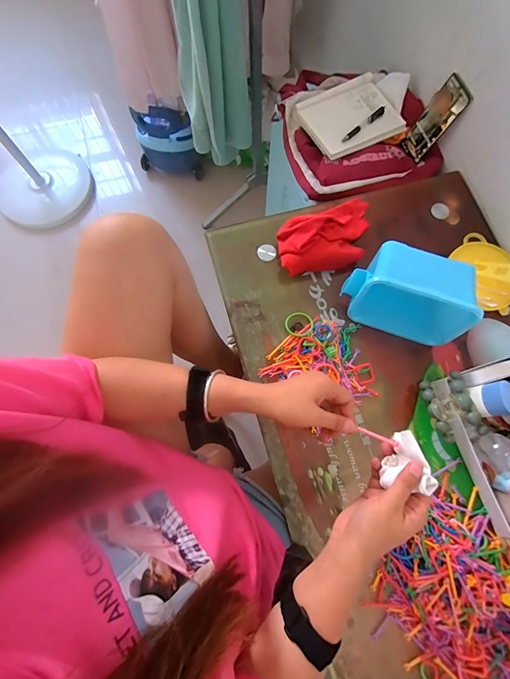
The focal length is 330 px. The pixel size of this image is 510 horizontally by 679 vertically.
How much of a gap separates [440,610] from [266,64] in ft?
4.379

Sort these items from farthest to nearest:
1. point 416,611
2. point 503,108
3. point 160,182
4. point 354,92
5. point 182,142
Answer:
point 160,182, point 182,142, point 354,92, point 503,108, point 416,611

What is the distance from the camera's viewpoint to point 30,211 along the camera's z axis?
143.3 centimetres

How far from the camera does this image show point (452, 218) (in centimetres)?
63.7

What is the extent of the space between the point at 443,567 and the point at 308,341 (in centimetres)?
36.9

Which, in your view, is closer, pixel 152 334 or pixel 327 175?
pixel 152 334

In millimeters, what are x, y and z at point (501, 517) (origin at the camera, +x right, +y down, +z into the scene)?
(345, 249, 462)

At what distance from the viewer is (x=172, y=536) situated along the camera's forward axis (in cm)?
34.6

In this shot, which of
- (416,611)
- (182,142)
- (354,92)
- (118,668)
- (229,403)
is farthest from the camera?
(182,142)

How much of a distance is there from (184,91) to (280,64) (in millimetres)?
351

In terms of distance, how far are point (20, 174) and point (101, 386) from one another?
1499 mm

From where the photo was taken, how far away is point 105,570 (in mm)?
236

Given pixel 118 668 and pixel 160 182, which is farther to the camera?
pixel 160 182

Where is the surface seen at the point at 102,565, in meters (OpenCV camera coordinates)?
(-0.109, 0.161, 0.235)

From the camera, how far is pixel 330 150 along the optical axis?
683 millimetres

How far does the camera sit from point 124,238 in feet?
1.318

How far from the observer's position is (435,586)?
44.9cm

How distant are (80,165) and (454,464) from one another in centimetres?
181.3

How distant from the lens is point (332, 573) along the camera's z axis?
333mm

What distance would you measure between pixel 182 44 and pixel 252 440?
3.790 ft

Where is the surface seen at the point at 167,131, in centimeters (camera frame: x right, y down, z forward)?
(-34.1, -80.9, 128.7)

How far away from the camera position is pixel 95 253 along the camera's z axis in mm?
390

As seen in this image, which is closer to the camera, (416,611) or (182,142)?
(416,611)
